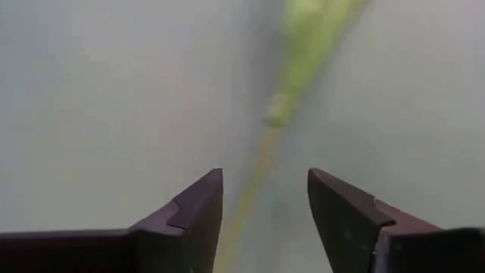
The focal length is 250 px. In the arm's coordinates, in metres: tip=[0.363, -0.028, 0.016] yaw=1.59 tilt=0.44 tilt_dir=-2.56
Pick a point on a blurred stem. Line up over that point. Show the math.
Blurred stem: pixel (257, 178)
Going straight down, the gripper lands at: (277, 172)
Offset right in the picture ≈ -0.011 m
Offset up in the picture ≈ -0.003 m
Picture right, in the arm's axes = (cos(yaw), sin(yaw)) = (cos(1.59), sin(1.59)) = (-0.019, 1.000)
Picture up, in the arm's axes = (-sin(yaw), cos(yaw)) = (-1.000, -0.019)
Move = offset right * picture right + offset up * picture up = -0.011 * (-0.019, 1.000) + (-0.003) * (-1.000, -0.019) = (0.003, -0.011) m
New position = tip + move = (0.363, -0.028) + (0.003, -0.011) = (0.366, -0.039) m
Distance to move = sqrt(0.003^2 + (-0.011)^2) = 0.011 m
Lined up already (within 0.02 m)? 0.011 < 0.02, so yes
